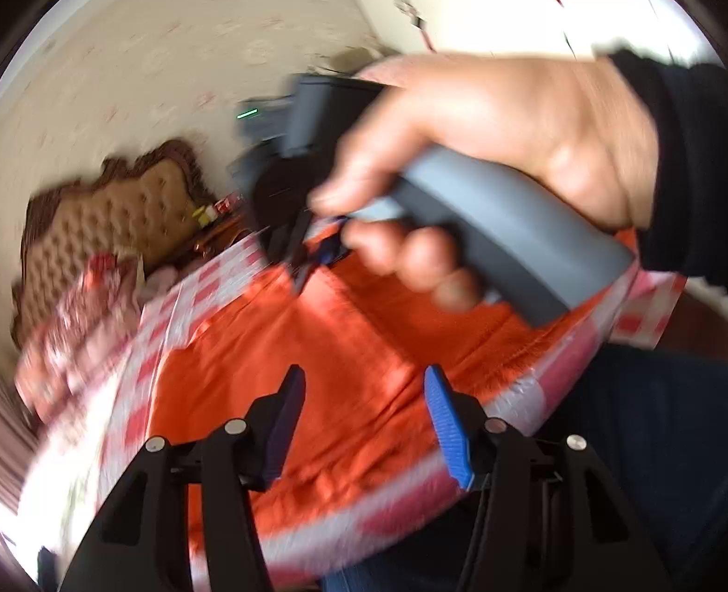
In terms of distance to the camera, between point x=404, y=410 and point x=135, y=279 the larger belongs to point x=135, y=279.
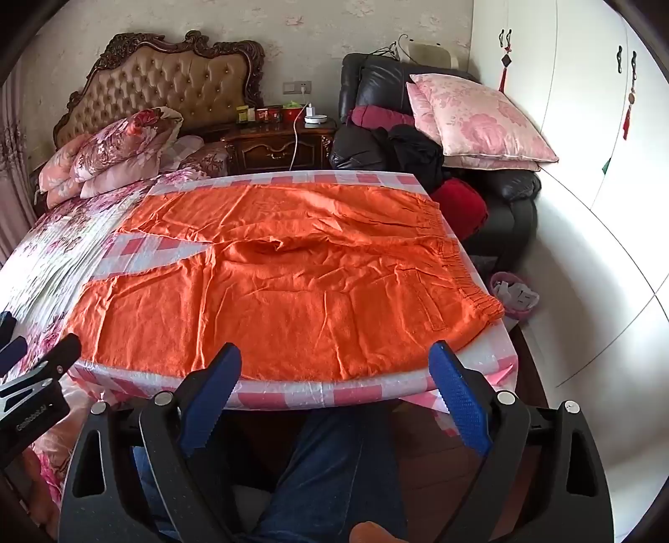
In terms of distance to the camera, between point x=258, y=90 and point x=361, y=337 the larger belongs to point x=258, y=90.
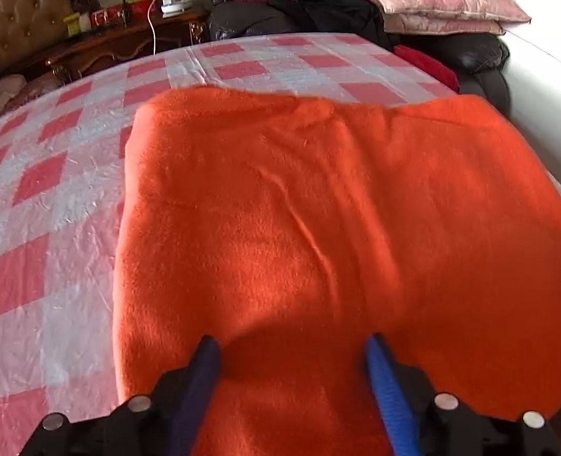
In terms of distance to the camera, between point x=337, y=373 and point x=554, y=226 the larger belongs to point x=554, y=226.
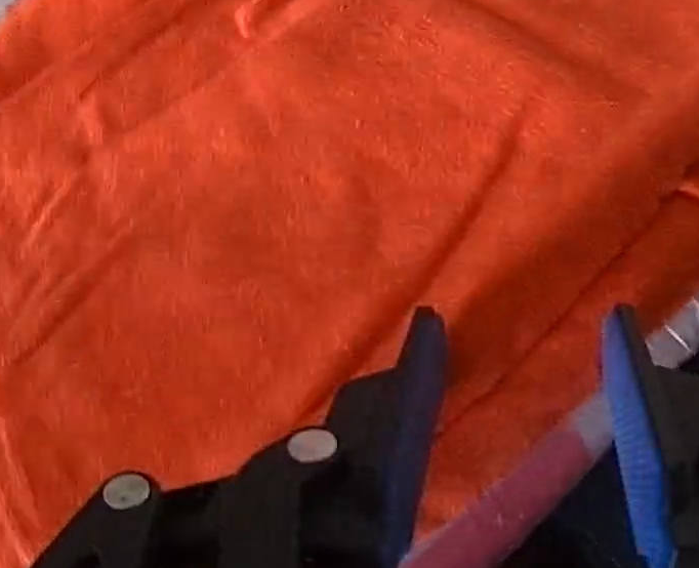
In terms of distance to the camera, between point x=645, y=453 and point x=581, y=363 the larger belongs to point x=581, y=363.
